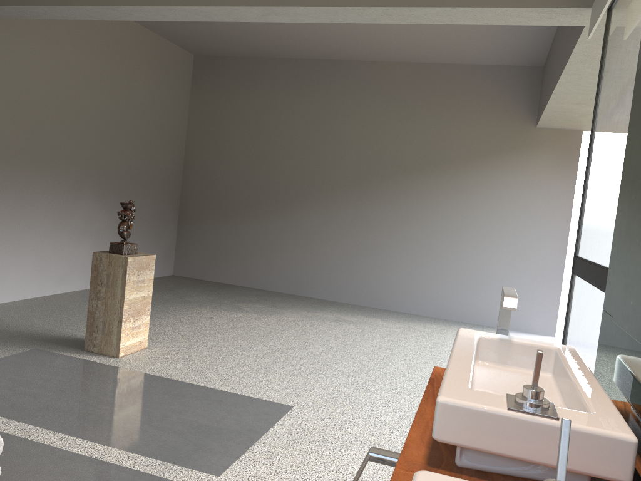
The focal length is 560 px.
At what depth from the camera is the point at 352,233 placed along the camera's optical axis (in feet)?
22.6

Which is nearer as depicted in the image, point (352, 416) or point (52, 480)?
point (52, 480)

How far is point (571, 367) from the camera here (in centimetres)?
142

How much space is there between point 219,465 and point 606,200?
9.15 feet

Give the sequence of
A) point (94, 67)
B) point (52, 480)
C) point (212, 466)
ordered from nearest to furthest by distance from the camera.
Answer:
1. point (52, 480)
2. point (212, 466)
3. point (94, 67)

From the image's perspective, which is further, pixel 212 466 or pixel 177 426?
pixel 177 426

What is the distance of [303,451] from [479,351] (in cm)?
134

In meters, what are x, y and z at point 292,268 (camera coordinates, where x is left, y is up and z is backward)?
(0.36, -0.44, -7.14)

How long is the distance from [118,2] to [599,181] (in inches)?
133

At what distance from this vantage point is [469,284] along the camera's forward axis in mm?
6502

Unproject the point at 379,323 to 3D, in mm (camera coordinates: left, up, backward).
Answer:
(-625, -944, -5924)

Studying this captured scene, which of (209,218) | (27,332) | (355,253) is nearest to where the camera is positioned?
(27,332)

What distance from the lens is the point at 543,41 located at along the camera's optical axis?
17.7 feet

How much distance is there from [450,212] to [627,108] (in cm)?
215

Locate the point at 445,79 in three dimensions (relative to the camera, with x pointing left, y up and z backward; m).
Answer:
(-1.47, 1.82, -6.53)

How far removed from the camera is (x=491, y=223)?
6418 mm

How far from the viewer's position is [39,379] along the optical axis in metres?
3.24

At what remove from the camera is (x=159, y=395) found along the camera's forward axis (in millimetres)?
3202

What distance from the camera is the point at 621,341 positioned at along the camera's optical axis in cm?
139

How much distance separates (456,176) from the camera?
6.52 m

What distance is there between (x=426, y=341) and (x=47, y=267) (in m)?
3.77

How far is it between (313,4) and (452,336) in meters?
3.72

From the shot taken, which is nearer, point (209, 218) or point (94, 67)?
point (94, 67)
